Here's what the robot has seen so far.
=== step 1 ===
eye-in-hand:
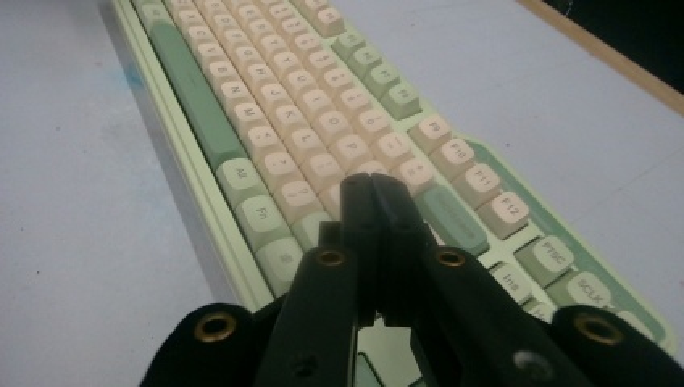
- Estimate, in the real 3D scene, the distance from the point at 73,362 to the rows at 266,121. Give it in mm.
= 128
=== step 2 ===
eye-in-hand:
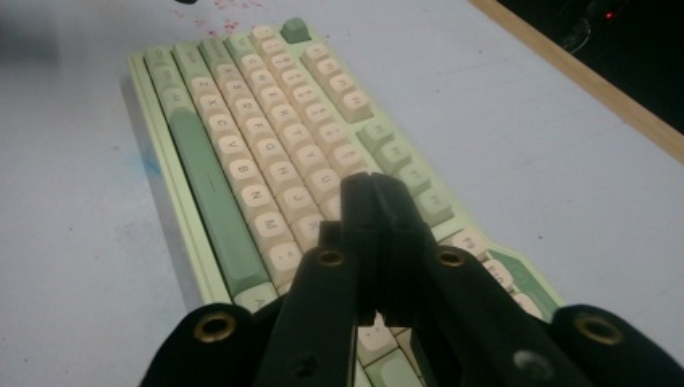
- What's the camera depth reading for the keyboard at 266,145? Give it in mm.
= 200
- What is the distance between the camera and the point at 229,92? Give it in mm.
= 222
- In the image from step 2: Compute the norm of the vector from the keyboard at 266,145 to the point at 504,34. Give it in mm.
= 358
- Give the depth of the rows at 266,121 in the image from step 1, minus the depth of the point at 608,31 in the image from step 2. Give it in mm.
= -1398
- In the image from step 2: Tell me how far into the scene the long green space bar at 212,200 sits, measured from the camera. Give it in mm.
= 175
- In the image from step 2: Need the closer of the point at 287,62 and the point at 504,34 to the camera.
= point at 287,62
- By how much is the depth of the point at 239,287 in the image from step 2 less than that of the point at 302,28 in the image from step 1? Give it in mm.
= 74
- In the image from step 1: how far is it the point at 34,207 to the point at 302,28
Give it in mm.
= 176
